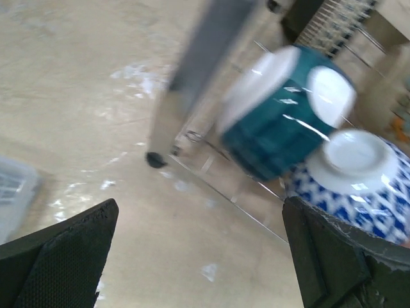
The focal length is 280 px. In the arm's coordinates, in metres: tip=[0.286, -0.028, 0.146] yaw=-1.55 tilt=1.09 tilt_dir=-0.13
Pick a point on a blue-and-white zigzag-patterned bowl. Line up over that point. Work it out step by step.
Blue-and-white zigzag-patterned bowl: at (386, 205)
Going straight down, the gripper lands at: (171, 212)
Gap right in the image ~ 0.138 m
Gap up in the image ~ 0.002 m
Image right, in the arm's axes = (cos(yaw), sin(yaw)) = (cos(-1.55), sin(-1.55)) = (0.021, -1.000)
Image up, in the arm's axes = (-sin(yaw), cos(yaw)) = (1.000, 0.021)
Move = gap right * image right + gap up * image up = 0.138 * (0.021, -1.000) + 0.002 * (1.000, 0.021) = (0.005, -0.138) m
New position = tip + move = (0.286, -0.028) + (0.005, -0.138) = (0.291, -0.166) m
Length of the move = sqrt(0.005**2 + (-0.138)**2) = 0.138 m
Lined up to begin with (within 0.02 m)? 0.138 >= 0.02, so no
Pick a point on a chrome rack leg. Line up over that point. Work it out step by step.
Chrome rack leg: at (200, 71)
Going straight down, the gripper lands at: (171, 212)
Gap right in the image ~ -0.011 m, after correcting for the viewing angle (in raw pixels, the point is right of the landing spot)
Gap up in the image ~ 0.060 m
Image right, in the arm's axes = (cos(yaw), sin(yaw)) = (cos(-1.55), sin(-1.55)) = (0.021, -1.000)
Image up, in the arm's axes = (-sin(yaw), cos(yaw)) = (1.000, 0.021)
Move = gap right * image right + gap up * image up = -0.011 * (0.021, -1.000) + 0.060 * (1.000, 0.021) = (0.060, 0.012) m
New position = tip + move = (0.286, -0.028) + (0.060, 0.012) = (0.346, -0.016) m
Length of the move = sqrt(0.060**2 + 0.012**2) = 0.061 m
Lined up to begin with (within 0.02 m)? 0.061 >= 0.02, so no
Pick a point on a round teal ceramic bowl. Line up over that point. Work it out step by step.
Round teal ceramic bowl: at (276, 135)
Going straight down, the gripper lands at: (171, 212)
Gap right in the image ~ 0.050 m
Gap up in the image ~ 0.046 m
Image right, in the arm's axes = (cos(yaw), sin(yaw)) = (cos(-1.55), sin(-1.55)) = (0.021, -1.000)
Image up, in the arm's axes = (-sin(yaw), cos(yaw)) = (1.000, 0.021)
Move = gap right * image right + gap up * image up = 0.050 * (0.021, -1.000) + 0.046 * (1.000, 0.021) = (0.047, -0.049) m
New position = tip + move = (0.286, -0.028) + (0.047, -0.049) = (0.333, -0.077) m
Length of the move = sqrt(0.047**2 + (-0.049)**2) = 0.068 m
Lined up to begin with (within 0.02 m)? 0.068 >= 0.02, so no
